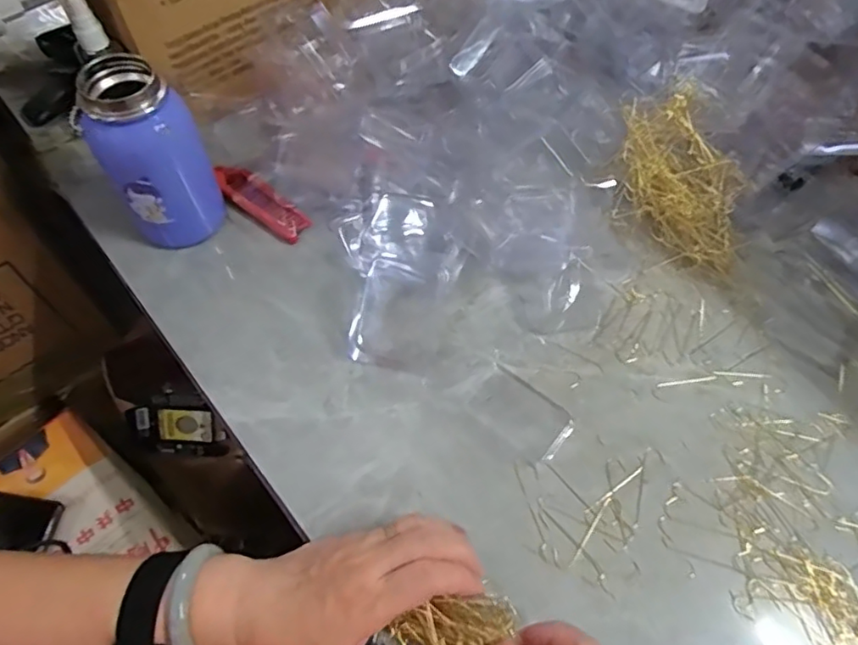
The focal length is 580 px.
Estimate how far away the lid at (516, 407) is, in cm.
42.6
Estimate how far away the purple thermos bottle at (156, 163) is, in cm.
44.6
